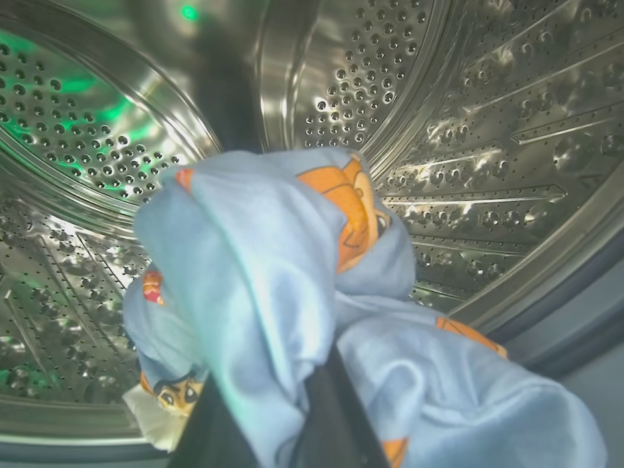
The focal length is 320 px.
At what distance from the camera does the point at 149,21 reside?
268mm

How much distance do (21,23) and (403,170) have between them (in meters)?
0.378

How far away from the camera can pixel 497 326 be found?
0.428ft

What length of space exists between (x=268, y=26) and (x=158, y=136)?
5.96 inches

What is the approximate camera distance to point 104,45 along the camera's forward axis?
273mm

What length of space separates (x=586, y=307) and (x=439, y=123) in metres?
0.260

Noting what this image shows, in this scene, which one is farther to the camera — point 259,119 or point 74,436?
point 259,119

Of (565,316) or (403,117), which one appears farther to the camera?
(403,117)

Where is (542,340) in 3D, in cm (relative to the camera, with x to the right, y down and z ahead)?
(8.3, 3.9, 11.5)

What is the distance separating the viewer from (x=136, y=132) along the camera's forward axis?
317 mm

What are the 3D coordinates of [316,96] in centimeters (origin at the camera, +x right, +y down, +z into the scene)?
(0.6, -14.5, 34.2)

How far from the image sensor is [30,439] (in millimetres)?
131

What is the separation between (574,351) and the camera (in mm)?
106

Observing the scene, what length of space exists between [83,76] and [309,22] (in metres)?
0.218

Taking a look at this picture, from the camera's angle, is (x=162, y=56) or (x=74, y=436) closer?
(x=74, y=436)

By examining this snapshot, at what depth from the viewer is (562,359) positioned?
0.357 feet

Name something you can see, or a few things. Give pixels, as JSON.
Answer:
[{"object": "clothes", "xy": [262, 273]}]

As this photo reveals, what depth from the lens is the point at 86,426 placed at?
146mm
